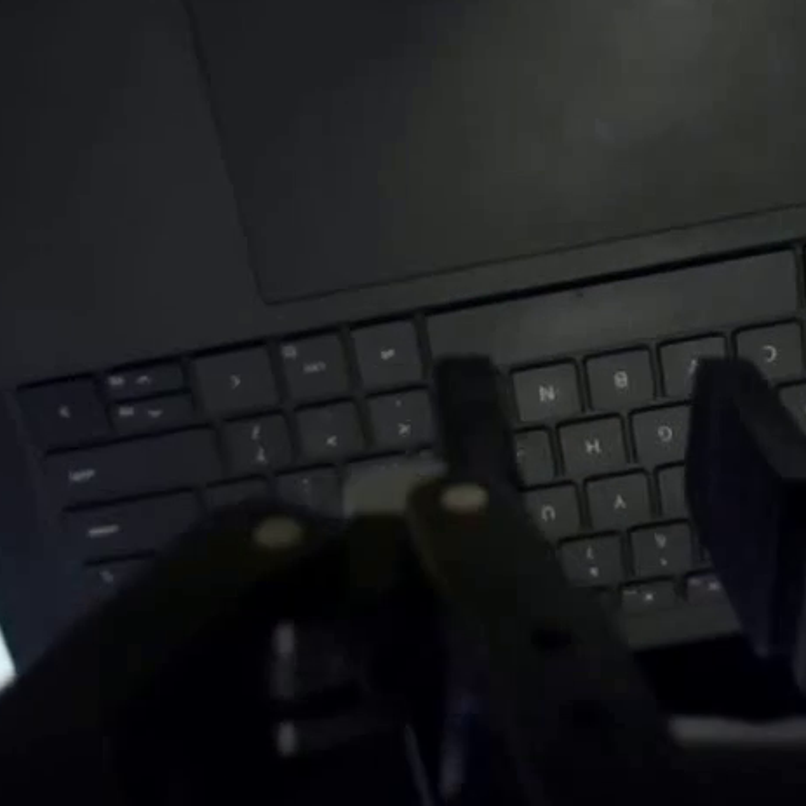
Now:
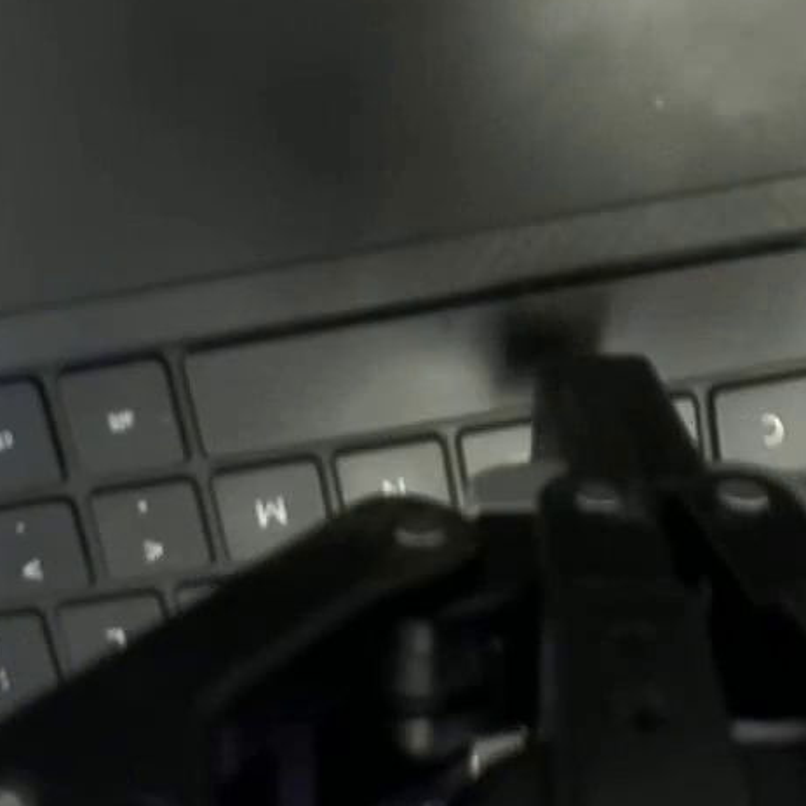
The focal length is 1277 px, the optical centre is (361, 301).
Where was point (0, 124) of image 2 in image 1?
[325, 190]
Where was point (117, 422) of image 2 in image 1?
[385, 354]
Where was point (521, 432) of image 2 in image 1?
[625, 356]
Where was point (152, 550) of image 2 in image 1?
[402, 429]
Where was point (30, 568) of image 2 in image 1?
[330, 440]
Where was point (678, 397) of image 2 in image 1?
[713, 335]
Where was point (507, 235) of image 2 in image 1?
[614, 246]
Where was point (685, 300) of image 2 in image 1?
[717, 280]
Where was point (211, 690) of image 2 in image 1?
on the gripper
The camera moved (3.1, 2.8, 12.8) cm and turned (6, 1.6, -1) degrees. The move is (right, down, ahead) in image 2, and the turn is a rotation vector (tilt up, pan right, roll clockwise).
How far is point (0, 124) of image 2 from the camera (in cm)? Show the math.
In image 1: (325, 190)
Lens distortion: small
With the camera's turn undone = (325, 190) rotated by (-6, -1.6, 1) degrees = (290, 323)
Parallax in x = 290 - 0 = 290 px
Pixels from centre = 290 - 361 = -71 px
Depth = (focal length × move right - pixels from centre × move ahead) / parallax = (1277 × 3.1 - (-71) × 12.8) / 290 = (3958.7 - (-908.8)) / 290 = 4867.5 / 290 = 16.8 cm
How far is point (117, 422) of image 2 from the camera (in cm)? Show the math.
In image 1: (385, 354)
Lens distortion: small
With the camera's turn undone = (385, 354) rotated by (-6, -1.6, 1) degrees = (347, 489)
Parallax in x = 347 - 117 = 230 px
Pixels from centre = 347 - 361 = -14 px
Depth = (focal length × move right - pixels from centre × move ahead) / parallax = (1277 × 3.1 - (-14) × 12.8) / 230 = (3958.7 - (-179.2)) / 230 = 4137.9 / 230 = 18.0 cm
